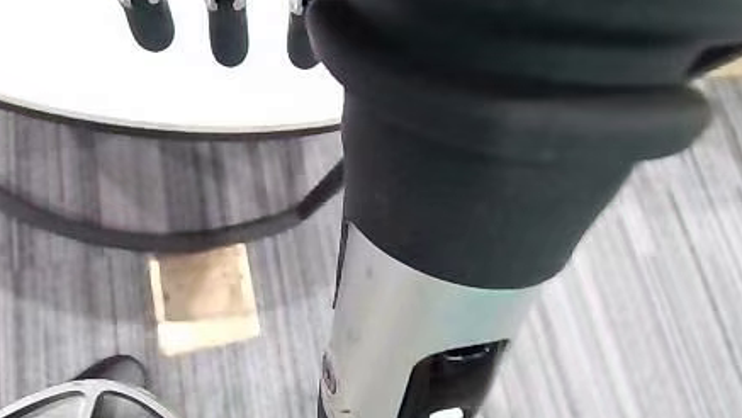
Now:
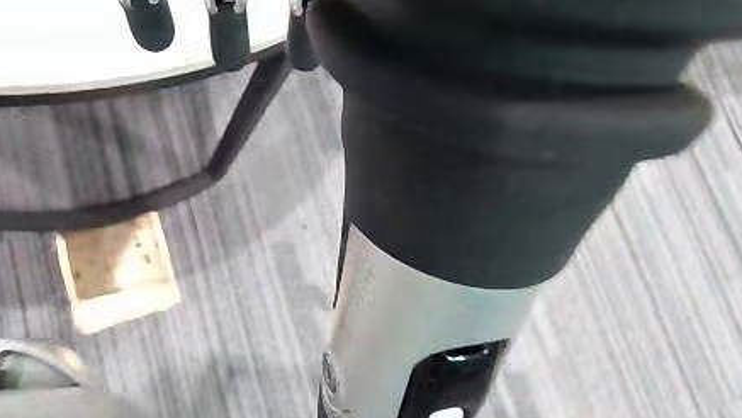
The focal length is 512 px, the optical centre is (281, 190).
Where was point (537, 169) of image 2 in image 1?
on the gripper
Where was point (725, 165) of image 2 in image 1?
out of view
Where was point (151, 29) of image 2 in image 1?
on the gripper
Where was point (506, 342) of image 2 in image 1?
on the gripper
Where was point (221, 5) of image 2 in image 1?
on the gripper
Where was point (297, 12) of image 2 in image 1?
on the gripper
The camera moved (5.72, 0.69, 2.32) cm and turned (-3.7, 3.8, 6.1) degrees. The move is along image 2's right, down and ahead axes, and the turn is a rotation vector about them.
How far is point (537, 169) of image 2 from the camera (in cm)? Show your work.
In image 1: it moves with the camera, so can't triangulate
Estimated depth ≈ 6.2 cm
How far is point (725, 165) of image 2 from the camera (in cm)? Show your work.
In image 1: out of view, so can't triangulate
Estimated depth ≈ 77.5 cm
